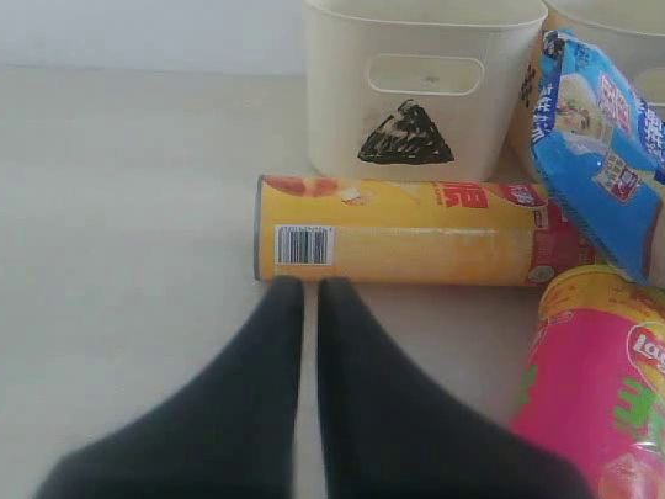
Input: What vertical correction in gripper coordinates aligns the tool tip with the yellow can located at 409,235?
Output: Down 7.7 centimeters.
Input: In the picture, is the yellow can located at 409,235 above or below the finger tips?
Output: Above.
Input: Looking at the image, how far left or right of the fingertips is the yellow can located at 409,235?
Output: Right 4.9 centimeters.
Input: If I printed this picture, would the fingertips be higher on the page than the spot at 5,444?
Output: Yes.
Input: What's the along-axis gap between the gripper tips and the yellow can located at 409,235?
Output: Approximately 20.5 centimeters.
